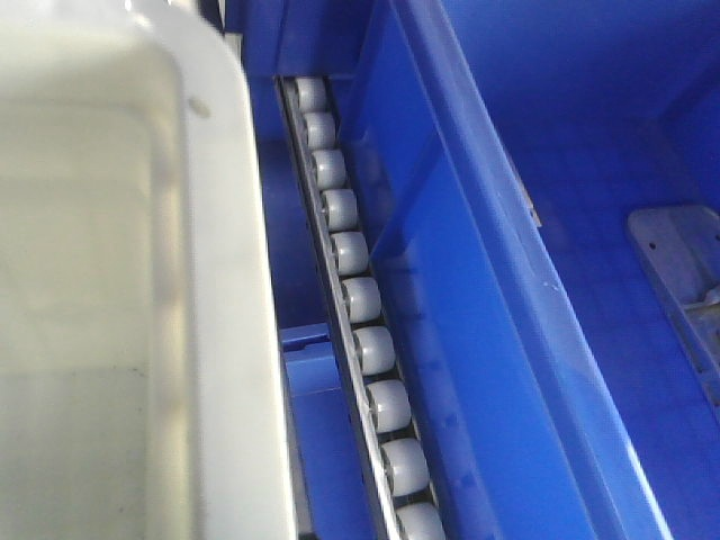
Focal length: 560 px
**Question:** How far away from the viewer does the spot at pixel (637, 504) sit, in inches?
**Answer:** about 6.5 in

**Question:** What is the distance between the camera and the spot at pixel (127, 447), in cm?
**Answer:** about 29.5 cm

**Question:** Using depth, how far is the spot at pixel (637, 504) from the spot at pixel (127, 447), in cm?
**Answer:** about 24.2 cm

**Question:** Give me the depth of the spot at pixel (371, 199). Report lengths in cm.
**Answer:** about 40.8 cm

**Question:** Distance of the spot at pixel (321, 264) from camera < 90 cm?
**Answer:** yes

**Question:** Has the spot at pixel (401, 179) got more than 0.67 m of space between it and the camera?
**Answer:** no

